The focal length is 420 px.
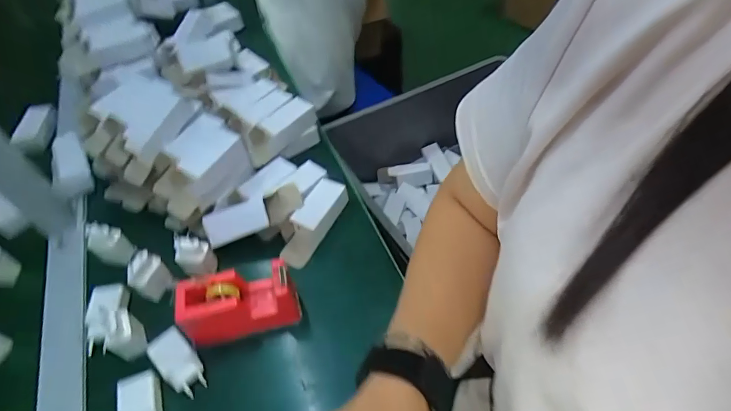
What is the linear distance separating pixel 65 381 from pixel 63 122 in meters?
0.566

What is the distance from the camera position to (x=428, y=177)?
104.7 centimetres

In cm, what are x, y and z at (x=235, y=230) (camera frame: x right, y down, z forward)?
(-17.9, 3.5, 57.7)

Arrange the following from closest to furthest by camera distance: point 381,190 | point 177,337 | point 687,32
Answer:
point 687,32 < point 177,337 < point 381,190

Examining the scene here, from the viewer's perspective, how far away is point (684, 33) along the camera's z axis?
5.99 inches

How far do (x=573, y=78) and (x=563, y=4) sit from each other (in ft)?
0.254

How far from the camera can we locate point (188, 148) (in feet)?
2.041

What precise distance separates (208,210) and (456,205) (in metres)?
0.402

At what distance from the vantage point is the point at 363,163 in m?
1.077

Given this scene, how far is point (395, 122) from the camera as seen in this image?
101.2 centimetres

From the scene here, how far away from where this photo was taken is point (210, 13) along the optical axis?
3.069 feet

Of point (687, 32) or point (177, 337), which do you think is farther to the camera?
point (177, 337)

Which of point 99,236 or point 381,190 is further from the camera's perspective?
point 381,190

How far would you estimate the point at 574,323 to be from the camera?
178mm

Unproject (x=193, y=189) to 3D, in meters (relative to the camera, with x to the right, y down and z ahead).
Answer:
(-0.241, -0.022, 0.587)

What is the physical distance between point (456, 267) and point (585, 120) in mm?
159

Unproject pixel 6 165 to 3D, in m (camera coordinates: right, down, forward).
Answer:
(-0.467, -0.052, 0.542)

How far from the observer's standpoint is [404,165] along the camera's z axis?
3.433ft

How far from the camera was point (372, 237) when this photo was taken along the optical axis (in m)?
0.611

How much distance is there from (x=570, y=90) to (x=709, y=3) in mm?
54

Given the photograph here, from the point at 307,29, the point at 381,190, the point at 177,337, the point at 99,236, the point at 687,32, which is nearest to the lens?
the point at 687,32

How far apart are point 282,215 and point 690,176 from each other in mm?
499

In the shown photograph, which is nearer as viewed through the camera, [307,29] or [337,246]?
[337,246]
